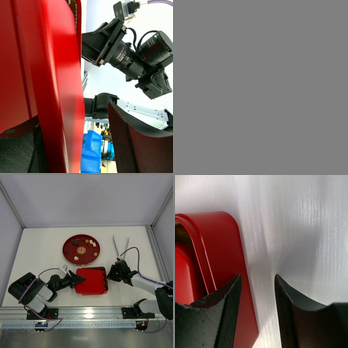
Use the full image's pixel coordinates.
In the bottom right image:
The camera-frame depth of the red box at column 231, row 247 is 138 mm.
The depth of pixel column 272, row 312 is 171 mm.
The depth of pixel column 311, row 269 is 135 mm.
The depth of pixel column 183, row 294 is 129 mm.
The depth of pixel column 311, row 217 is 120 mm.
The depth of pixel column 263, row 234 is 144 mm.
